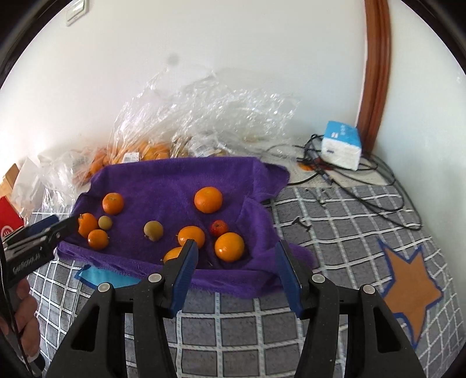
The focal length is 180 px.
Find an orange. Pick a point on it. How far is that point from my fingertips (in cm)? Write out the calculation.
Where the fingertips would meet: at (238, 247), depth ≈ 12.9 cm
Orange: at (230, 244), depth ≈ 19.5 cm
Forward = object depth - fingertip depth = 19.5 - 12.9 = 6.6 cm
Right of the fingertips ≈ -0.8 cm
Down from the fingertips ≈ 1.5 cm
Total distance = √(forward² + right² + down²) = √(6.6² + (-0.8)² + 1.5²) = 6.8 cm
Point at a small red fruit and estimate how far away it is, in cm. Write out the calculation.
Position in the image: (219, 227)
Edge pixels: (210, 232), (226, 223)
Apparent span = √((226 - 210)² + (232 - 223)²) = 18 px
Physical span ≈ 2.3 cm
Distance = focal length · physical span / apparent span = 180 · 2.3 / 18 = 23.0 cm
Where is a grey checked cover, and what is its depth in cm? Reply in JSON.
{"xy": [220, 335], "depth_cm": 14.5}
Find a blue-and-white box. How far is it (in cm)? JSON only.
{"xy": [340, 142], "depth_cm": 31.0}
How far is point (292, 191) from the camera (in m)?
0.281
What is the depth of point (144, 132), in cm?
36.3
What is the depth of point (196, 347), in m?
0.135
